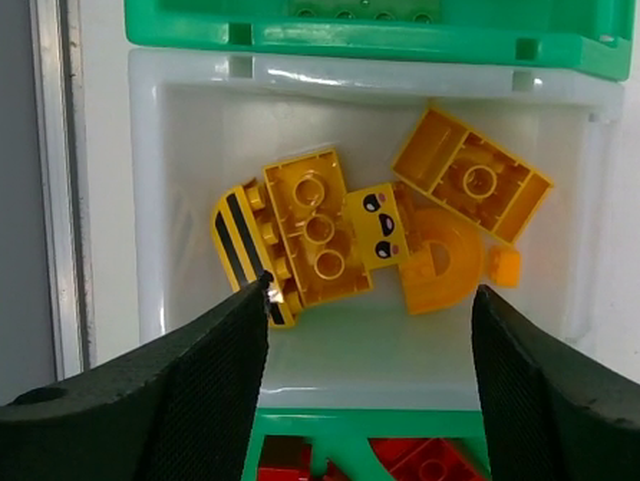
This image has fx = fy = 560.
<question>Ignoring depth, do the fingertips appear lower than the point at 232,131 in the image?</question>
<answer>Yes.</answer>
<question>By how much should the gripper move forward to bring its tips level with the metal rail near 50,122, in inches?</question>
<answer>4.8 in.</answer>
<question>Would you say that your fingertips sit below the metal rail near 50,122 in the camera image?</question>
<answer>Yes.</answer>
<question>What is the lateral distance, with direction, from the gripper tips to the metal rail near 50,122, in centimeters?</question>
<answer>15.7 cm to the left.</answer>
